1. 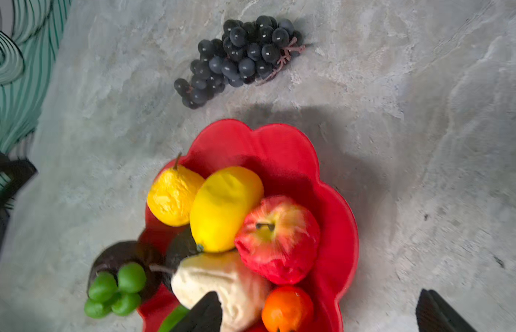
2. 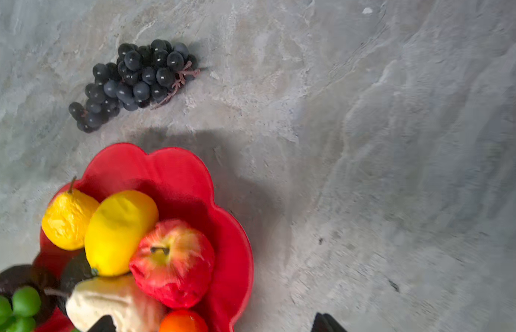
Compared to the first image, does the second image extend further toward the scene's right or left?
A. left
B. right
B.

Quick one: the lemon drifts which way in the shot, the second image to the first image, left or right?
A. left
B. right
B.

